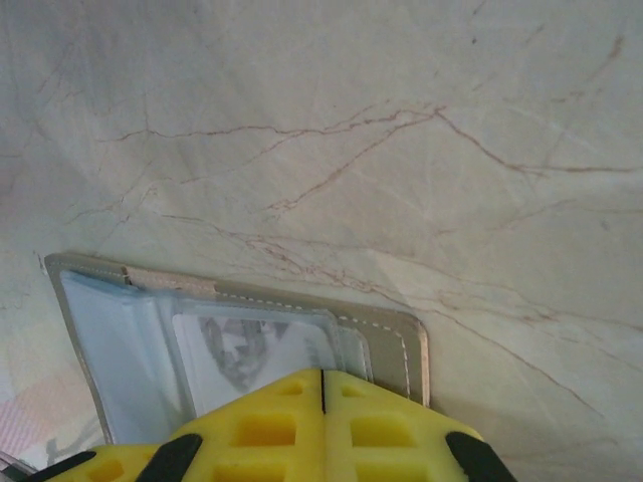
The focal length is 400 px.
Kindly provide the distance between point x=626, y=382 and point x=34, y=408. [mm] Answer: 351 millimeters
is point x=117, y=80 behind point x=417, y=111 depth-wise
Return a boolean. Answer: true
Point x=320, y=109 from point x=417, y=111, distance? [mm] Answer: 19 millimeters
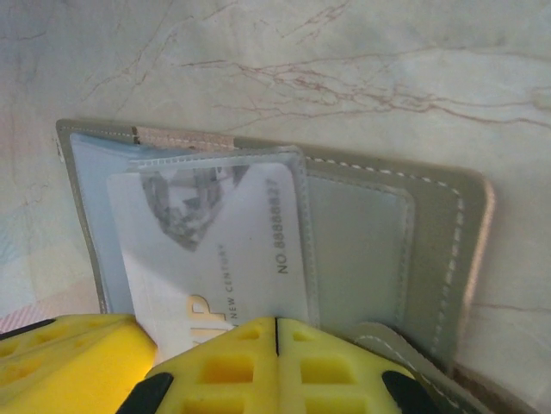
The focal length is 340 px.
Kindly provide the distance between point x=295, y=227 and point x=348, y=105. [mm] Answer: 30 millimeters
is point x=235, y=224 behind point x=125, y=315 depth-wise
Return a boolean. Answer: false
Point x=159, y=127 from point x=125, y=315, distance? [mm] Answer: 61 millimeters
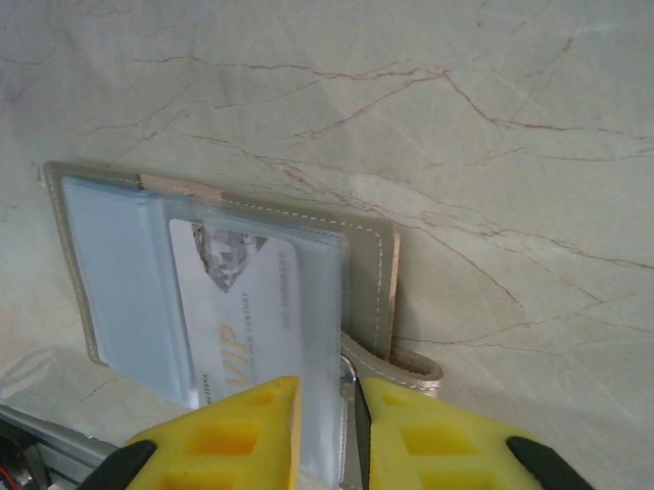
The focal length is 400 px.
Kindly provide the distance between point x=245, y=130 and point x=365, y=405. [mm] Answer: 85 millimeters
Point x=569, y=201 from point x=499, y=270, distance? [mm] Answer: 22 millimeters
